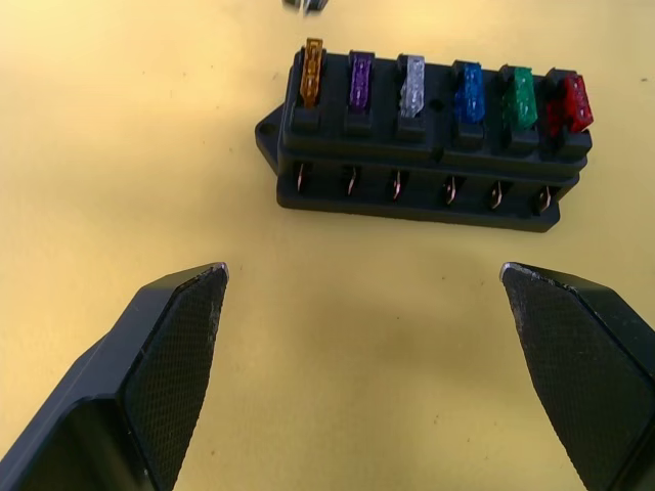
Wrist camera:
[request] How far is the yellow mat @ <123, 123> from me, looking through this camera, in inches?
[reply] Around 5.7 inches
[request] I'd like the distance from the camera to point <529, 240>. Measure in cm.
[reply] Around 13.3 centimeters
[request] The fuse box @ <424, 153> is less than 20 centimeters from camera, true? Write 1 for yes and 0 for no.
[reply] 1
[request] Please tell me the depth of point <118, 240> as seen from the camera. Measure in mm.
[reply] Around 125 millimeters
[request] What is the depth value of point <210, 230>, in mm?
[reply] Around 129 millimeters
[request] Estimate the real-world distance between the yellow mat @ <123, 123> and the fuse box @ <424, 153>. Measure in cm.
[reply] Around 10.6 centimeters
